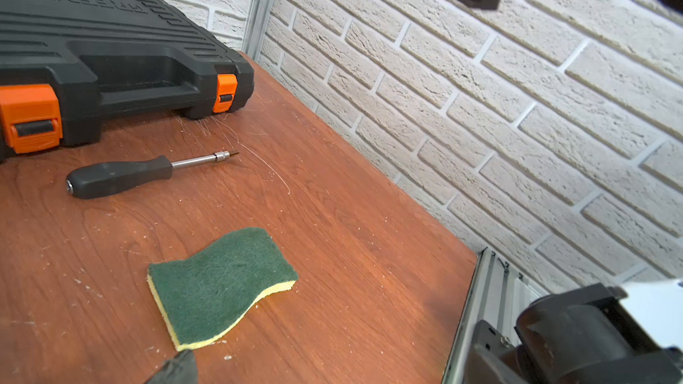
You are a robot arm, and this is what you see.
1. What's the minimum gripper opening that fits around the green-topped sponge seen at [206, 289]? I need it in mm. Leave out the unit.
67
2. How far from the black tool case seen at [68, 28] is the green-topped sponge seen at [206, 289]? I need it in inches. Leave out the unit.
11.7
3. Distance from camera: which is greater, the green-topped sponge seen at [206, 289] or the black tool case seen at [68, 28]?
black tool case
